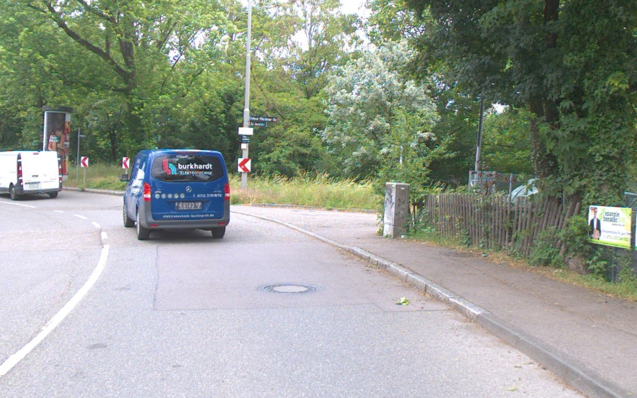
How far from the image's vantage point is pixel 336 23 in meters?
38.9

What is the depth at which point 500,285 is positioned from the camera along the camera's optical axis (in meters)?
8.70

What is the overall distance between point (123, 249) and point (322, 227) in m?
5.60

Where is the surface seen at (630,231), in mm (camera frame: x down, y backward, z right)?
(396, -9270, 3989)

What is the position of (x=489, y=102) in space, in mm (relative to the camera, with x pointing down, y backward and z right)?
(-1531, -11965, 2839)

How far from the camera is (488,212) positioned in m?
13.1

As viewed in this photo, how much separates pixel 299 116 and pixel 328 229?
25906 mm

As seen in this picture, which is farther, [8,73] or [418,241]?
[8,73]

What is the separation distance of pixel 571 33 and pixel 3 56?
2814cm

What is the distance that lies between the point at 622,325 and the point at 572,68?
491 cm

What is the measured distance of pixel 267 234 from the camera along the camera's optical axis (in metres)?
16.1

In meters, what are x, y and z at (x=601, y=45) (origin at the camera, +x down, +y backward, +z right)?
(-2.04, -10.04, 3.94)

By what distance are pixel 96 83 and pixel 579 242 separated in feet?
103

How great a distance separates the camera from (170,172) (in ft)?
46.1

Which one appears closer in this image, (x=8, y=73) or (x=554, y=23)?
(x=554, y=23)

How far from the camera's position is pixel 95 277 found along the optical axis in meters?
9.82

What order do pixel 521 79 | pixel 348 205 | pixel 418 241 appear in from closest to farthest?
1. pixel 521 79
2. pixel 418 241
3. pixel 348 205

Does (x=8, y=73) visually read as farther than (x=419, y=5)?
Yes

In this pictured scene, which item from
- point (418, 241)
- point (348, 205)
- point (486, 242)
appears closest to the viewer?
point (486, 242)

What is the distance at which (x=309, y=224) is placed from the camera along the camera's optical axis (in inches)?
727

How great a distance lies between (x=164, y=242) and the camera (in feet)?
47.4

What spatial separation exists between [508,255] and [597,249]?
168 cm

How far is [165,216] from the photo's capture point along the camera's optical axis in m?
14.2
